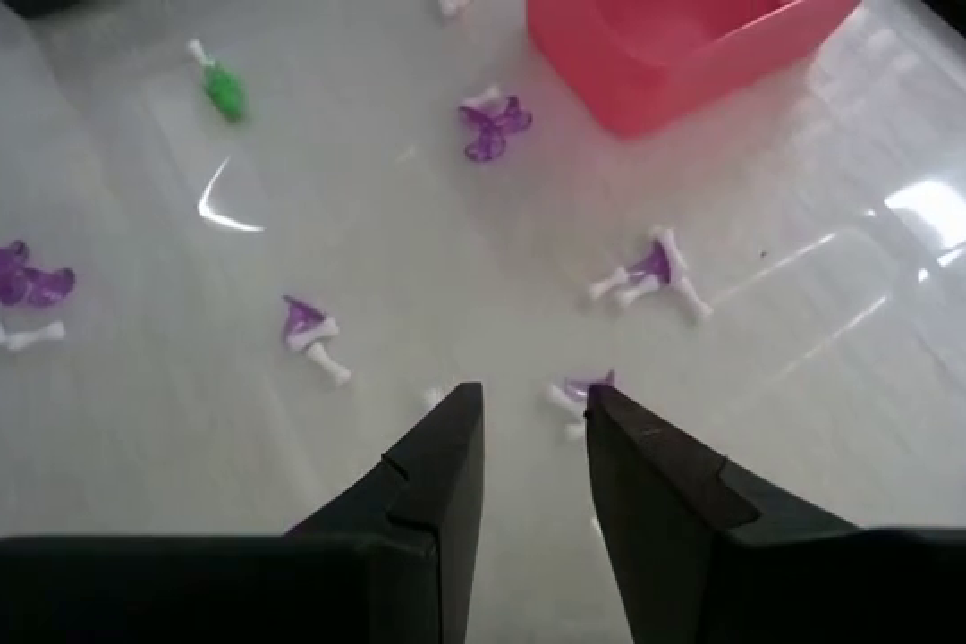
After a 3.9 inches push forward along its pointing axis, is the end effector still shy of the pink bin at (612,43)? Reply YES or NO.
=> YES.
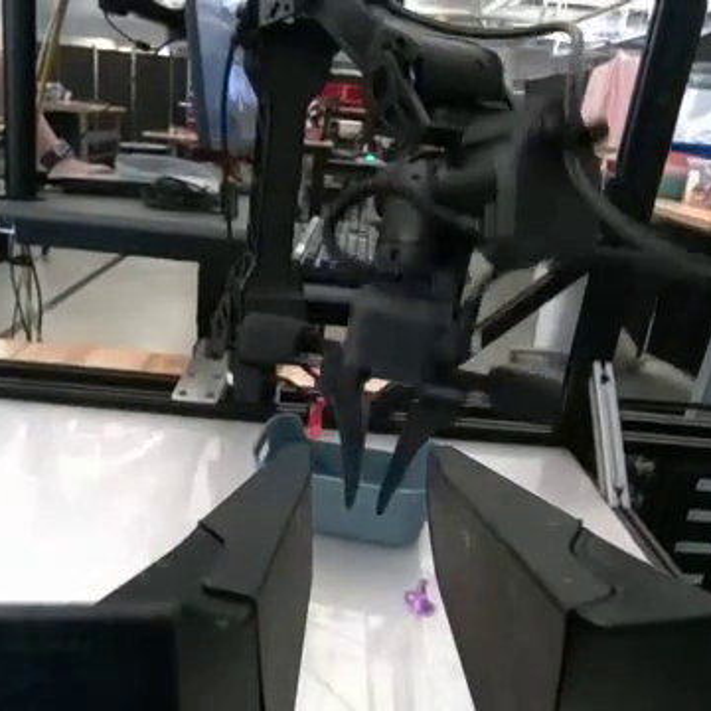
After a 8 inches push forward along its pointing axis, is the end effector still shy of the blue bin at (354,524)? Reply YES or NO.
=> YES.
